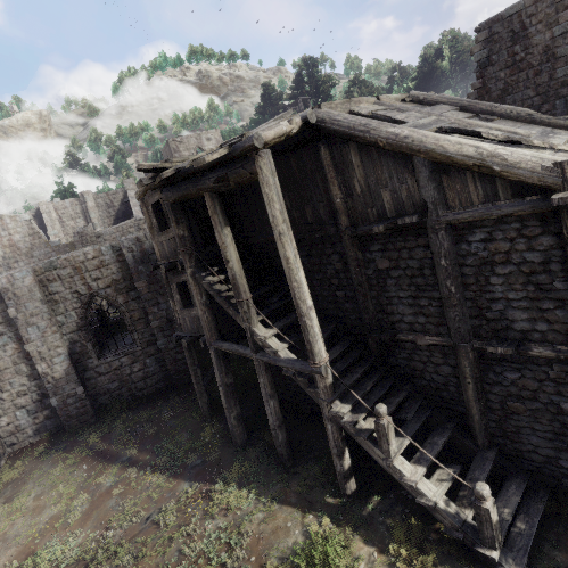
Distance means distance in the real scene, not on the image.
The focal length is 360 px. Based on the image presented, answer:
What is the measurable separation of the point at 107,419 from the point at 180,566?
30.0ft

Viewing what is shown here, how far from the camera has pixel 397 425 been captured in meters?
10.7

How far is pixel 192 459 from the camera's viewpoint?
13.4 metres

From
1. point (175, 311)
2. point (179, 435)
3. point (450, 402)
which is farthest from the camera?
point (179, 435)

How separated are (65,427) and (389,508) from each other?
568 inches

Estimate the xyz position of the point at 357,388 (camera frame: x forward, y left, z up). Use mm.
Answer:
(9574, -1896, -2659)

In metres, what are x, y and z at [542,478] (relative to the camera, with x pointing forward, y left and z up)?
(8.47, -5.75, -4.30)

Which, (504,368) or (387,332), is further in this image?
(387,332)

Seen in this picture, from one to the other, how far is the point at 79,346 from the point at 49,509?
620 cm

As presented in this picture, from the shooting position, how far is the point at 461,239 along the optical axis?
302 inches

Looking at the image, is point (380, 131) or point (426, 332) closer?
point (380, 131)

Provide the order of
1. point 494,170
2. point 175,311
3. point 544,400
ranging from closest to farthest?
point 494,170
point 544,400
point 175,311

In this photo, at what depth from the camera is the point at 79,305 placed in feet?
53.4

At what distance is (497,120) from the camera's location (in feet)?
32.4

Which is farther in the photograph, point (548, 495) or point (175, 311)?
point (175, 311)

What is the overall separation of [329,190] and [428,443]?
21.7ft

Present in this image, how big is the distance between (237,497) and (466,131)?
11.1 m

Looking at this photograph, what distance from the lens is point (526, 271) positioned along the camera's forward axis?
705cm

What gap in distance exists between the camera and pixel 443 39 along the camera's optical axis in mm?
56272

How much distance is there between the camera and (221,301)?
11.0 metres

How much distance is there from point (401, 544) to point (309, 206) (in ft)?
26.9

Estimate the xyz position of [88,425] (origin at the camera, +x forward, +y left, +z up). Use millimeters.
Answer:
(16781, 8891, -6338)

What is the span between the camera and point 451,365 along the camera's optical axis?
886cm
